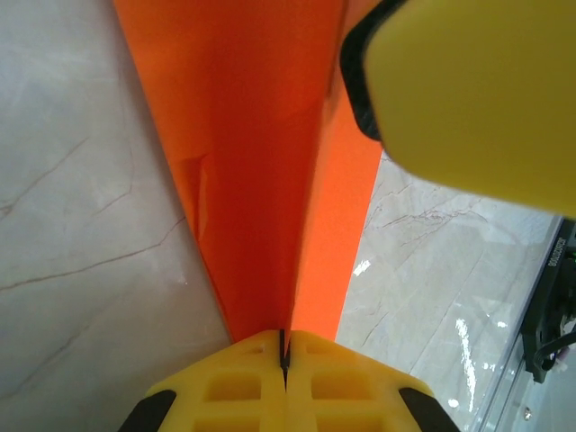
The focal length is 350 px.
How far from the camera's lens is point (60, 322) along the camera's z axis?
0.061 m

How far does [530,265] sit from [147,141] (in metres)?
0.314

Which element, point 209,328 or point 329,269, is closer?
point 209,328

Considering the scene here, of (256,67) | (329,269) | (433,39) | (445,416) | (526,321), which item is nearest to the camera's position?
(433,39)

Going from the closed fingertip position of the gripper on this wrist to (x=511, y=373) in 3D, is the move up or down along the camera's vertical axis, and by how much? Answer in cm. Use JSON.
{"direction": "down", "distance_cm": 8.4}

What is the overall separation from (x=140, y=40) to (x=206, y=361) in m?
0.064

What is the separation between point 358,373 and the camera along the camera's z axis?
6.9cm

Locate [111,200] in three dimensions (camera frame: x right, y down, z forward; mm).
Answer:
(-32, -3, 65)

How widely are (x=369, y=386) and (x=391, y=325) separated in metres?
0.079

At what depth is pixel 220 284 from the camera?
8.2 cm

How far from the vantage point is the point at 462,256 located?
0.183 m

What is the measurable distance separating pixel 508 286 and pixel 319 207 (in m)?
0.210

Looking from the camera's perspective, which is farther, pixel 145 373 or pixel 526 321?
pixel 526 321

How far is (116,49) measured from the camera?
0.064 m

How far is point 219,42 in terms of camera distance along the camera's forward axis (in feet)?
0.233

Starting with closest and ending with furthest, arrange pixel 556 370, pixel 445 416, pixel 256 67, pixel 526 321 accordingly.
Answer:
pixel 445 416 < pixel 256 67 < pixel 526 321 < pixel 556 370

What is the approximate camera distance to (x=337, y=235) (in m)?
0.110

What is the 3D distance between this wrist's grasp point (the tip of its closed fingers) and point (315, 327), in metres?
0.017

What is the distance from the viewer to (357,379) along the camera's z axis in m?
0.069

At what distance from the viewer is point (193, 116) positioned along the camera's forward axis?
7.2cm

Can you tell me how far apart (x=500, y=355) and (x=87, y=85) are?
287 mm

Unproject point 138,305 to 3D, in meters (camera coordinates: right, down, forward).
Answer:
(-0.029, 0.018, 0.070)

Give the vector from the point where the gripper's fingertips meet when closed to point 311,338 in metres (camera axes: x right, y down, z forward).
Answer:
(0.006, -0.007, -0.010)

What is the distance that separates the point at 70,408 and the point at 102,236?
1.24 inches

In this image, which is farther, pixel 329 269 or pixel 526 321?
pixel 526 321

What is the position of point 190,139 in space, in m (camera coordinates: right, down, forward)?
(-0.019, -0.016, 0.073)

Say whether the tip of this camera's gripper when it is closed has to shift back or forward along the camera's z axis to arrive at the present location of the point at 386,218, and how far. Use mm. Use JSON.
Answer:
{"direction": "forward", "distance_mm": 38}
